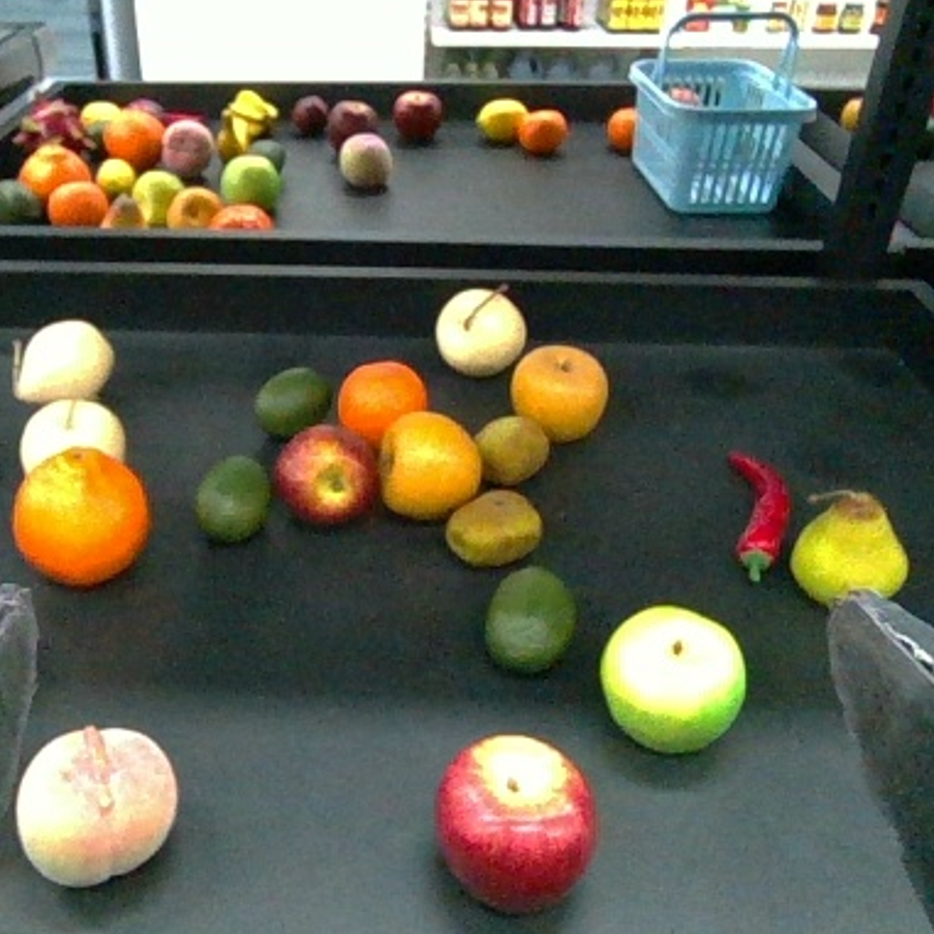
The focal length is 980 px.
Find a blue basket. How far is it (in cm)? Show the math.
Pixel: (714, 155)
Edge pixels: (638, 112), (815, 112)
Apparent size = 815 − 638 = 177 px
Actual size ≈ 24.5 cm
Distance from the camera = focal length × actual size ÷ apparent size = 980 × 24.5 ÷ 177 = 135.6 cm
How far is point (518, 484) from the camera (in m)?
0.832
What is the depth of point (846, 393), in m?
0.957
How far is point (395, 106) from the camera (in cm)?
169.4
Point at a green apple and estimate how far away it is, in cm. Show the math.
Pixel: (675, 682)
Edge pixels: (672, 606), (672, 753)
Apparent size = 753 − 606 = 147 px
Actual size ≈ 8.7 cm
Distance from the camera = focal length × actual size ÷ apparent size = 980 × 8.7 ÷ 147 = 58.0 cm
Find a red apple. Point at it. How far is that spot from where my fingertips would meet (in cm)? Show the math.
Where the fingertips would meet: at (422, 626), depth ≈ 10.0 cm
Red apple: at (518, 810), depth ≈ 48.5 cm
Forward = object depth − fingertip depth = 48.5 − 10.0 = 38.5 cm
Right of the fingertips ≈ 7.8 cm
Down from the fingertips ≈ 17.9 cm
Distance = √(forward² + right² + down²) = √(38.5² + 7.8² + 17.9²) = 43.2 cm
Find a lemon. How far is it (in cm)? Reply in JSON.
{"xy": [501, 118], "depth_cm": 165.5}
